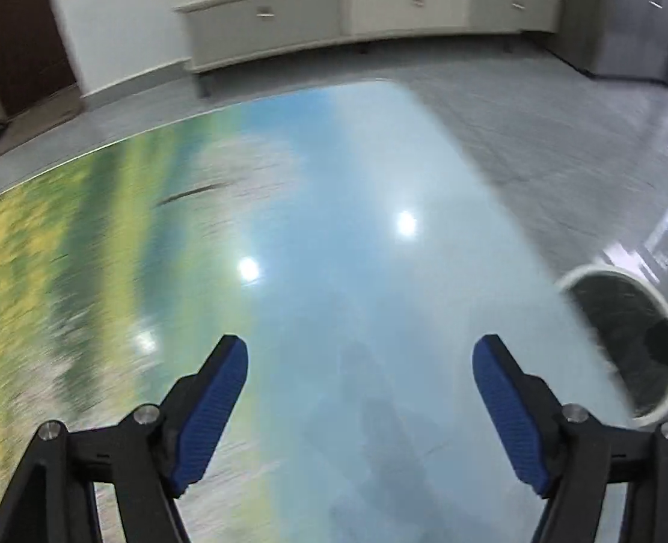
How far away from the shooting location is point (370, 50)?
1.486 metres

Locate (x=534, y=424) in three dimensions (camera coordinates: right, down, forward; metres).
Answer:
(0.043, 0.035, 0.068)

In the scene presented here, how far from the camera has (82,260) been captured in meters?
0.242

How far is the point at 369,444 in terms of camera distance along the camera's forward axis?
0.534ft

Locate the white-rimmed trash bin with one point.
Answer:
(661, 401)

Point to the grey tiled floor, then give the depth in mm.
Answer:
(577, 148), 1004 mm

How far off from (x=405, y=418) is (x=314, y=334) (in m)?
0.066

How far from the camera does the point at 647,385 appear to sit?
1.263ft

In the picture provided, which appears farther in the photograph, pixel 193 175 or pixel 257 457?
pixel 193 175

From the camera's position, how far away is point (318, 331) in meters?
0.200

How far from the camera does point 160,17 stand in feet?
4.019

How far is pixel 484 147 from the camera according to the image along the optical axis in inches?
39.90

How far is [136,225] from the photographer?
258 millimetres

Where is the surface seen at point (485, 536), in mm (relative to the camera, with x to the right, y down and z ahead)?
(67, 126, 129)

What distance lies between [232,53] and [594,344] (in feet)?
4.824

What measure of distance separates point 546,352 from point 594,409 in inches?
1.81

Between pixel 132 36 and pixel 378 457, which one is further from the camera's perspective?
pixel 132 36

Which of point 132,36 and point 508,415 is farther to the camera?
point 132,36

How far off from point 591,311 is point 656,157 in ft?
3.629
